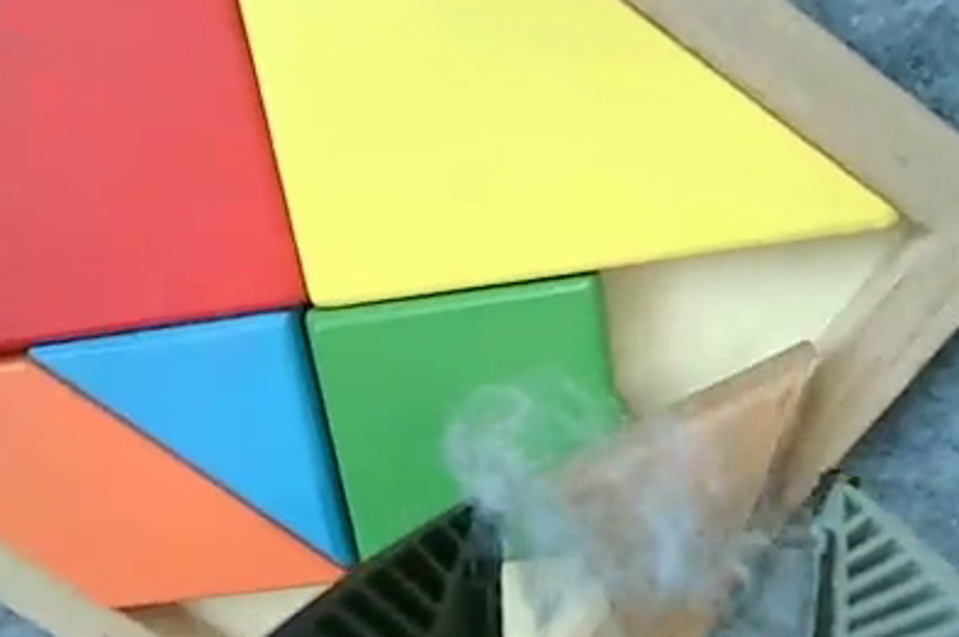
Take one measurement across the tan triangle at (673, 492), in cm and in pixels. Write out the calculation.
Real span ≈ 2.0 cm
Endpoints: (589, 452), (749, 529)
Apparent span = √((749 − 589)² + (529 − 452)²) = 178 px
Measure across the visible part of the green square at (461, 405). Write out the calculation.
Real span ≈ 3.5 cm
Endpoints: (332, 434), (613, 372)
Apparent span = √((613 − 332)² + (434 − 372)²) = 288 px
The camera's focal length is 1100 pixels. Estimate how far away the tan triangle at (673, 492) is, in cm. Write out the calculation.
Depth = focal length × real span ÷ apparent span = 1100 × 2.0 ÷ 178 = 12.4 cm
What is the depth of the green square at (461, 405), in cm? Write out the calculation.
Depth = focal length × real span ÷ apparent span = 1100 × 3.5 ÷ 288 = 13.4 cm
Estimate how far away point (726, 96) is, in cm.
11.7
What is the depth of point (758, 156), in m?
0.119
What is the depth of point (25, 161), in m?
0.126
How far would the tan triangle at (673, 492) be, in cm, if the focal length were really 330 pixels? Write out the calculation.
Depth = focal length × real span ÷ apparent span = 330 × 2.0 ÷ 178 = 3.7 cm
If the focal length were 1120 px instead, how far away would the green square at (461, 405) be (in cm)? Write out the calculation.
Depth = focal length × real span ÷ apparent span = 1120 × 3.5 ÷ 288 = 13.6 cm
